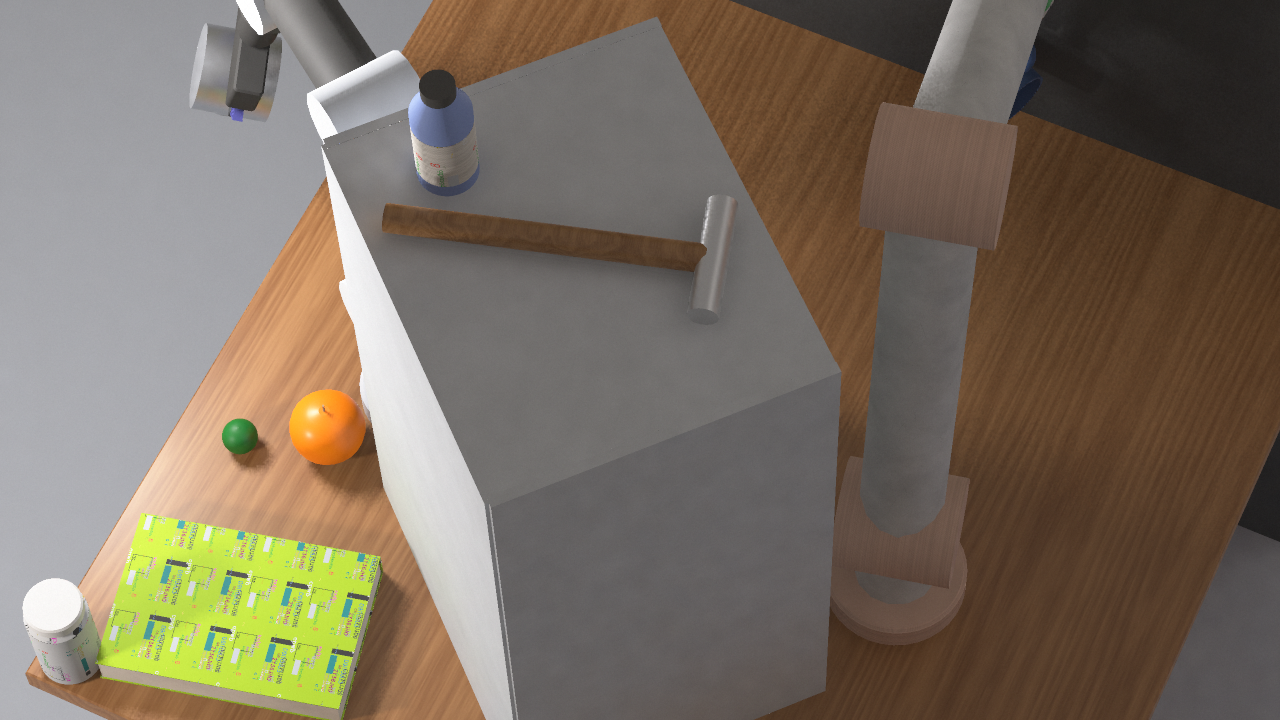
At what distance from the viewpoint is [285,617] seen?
142.08 inches

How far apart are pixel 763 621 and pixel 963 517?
273mm

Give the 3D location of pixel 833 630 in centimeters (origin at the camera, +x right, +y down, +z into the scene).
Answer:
(18.8, 26.3, 362.6)

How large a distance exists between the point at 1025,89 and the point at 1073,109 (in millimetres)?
96

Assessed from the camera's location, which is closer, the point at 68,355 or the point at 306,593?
the point at 306,593

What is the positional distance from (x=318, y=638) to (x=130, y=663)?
7.17 inches

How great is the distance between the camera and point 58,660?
3562 millimetres

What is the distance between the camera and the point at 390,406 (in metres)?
3.38

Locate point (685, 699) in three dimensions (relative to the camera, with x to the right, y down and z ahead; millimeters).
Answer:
(42, 317, 3473)

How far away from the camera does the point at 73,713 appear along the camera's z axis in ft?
14.31

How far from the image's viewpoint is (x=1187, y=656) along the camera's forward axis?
436.3cm

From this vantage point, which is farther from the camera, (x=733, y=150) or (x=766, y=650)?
(x=733, y=150)

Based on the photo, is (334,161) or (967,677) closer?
(334,161)

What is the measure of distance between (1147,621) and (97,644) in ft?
3.34

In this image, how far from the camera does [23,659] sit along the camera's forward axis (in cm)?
439.6

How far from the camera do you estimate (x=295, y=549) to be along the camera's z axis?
3.64m

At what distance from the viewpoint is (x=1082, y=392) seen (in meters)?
3.75
